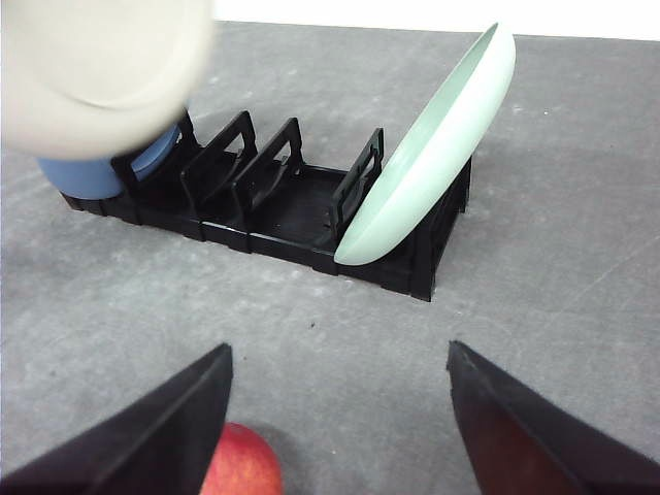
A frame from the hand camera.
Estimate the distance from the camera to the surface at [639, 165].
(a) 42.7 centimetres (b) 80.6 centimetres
a

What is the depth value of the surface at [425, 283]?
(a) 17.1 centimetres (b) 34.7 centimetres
b

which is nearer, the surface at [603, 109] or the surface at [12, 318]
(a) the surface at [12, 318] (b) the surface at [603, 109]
a

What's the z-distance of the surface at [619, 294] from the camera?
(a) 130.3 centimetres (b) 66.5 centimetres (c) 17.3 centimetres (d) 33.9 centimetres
d

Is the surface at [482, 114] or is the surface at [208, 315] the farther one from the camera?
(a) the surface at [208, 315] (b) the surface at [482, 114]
a

